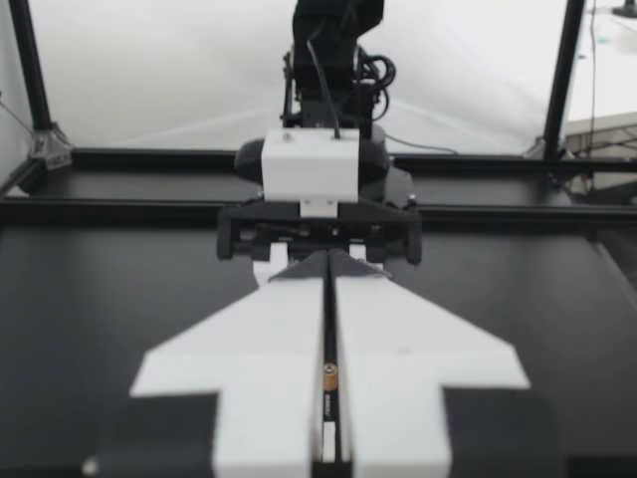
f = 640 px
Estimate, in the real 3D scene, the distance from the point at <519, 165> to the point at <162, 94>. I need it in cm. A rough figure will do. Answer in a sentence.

The Euclidean distance from the point at <519, 165> to the point at <162, 94> measures 53 centimetres.

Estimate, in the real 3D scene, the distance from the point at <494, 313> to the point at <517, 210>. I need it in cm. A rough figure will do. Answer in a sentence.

The Euclidean distance from the point at <494, 313> to the point at <517, 210> measures 19 centimetres.

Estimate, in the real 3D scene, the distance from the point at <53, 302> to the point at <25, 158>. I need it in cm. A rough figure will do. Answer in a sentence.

The Euclidean distance from the point at <53, 302> to the point at <25, 158> measures 37 centimetres.

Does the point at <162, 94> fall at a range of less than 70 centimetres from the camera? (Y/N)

N

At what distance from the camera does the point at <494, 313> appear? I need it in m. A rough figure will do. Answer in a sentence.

The point at <494, 313> sits 0.62 metres from the camera.

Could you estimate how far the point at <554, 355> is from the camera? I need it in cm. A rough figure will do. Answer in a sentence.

Looking through the camera, the point at <554, 355> is about 57 centimetres away.

